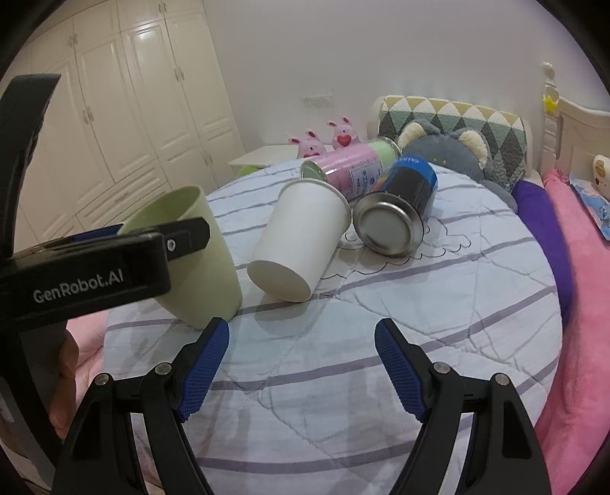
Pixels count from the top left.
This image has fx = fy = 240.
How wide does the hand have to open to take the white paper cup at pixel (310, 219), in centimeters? About 5.6 cm.
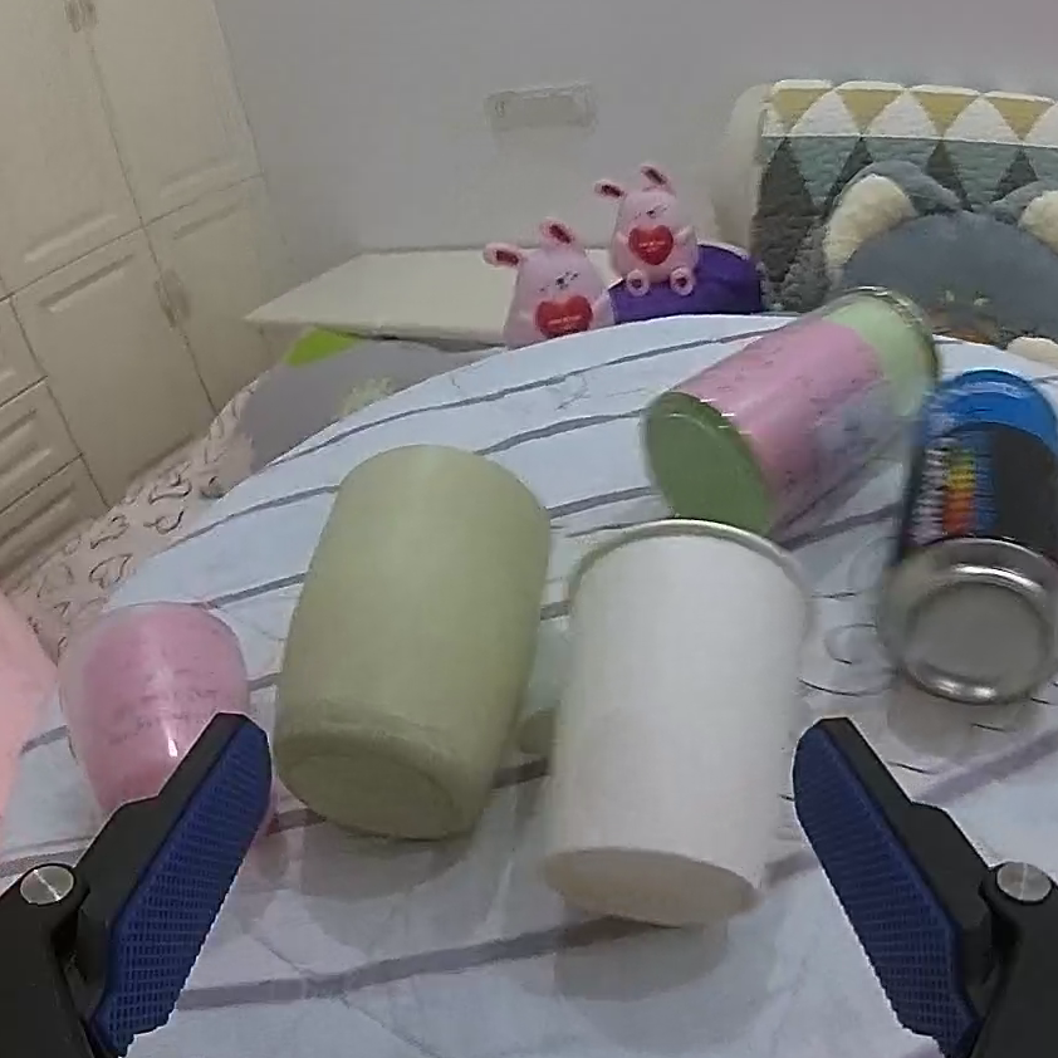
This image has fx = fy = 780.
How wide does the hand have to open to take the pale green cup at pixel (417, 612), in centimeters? About 6.9 cm.
